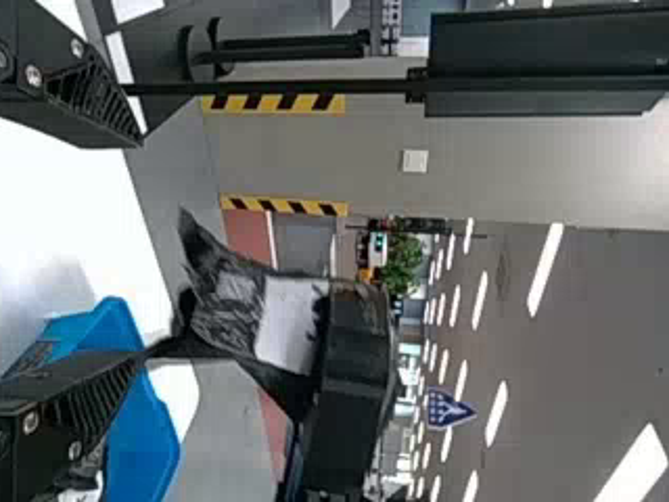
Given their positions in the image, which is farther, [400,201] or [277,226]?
[277,226]

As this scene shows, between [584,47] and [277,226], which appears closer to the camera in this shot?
[584,47]

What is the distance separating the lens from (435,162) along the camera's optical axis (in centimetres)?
243.9

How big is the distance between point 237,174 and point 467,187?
1.299 m

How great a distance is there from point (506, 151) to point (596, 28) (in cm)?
95.8

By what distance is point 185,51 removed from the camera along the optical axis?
2215 mm

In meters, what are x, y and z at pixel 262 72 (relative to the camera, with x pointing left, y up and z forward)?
(0.430, 1.058, 2.637)

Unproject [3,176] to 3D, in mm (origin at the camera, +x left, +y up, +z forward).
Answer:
(311, 70, 396)

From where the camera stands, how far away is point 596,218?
2.493 metres

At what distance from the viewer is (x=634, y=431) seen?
3001 millimetres

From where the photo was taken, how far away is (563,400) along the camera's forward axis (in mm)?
3961

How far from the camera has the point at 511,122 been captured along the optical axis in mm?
2267

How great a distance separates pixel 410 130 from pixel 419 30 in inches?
396.10

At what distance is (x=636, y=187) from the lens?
2364 millimetres

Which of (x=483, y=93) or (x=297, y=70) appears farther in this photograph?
(x=297, y=70)

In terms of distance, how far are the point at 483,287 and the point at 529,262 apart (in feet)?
4.577

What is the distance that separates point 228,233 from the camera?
10.050 ft
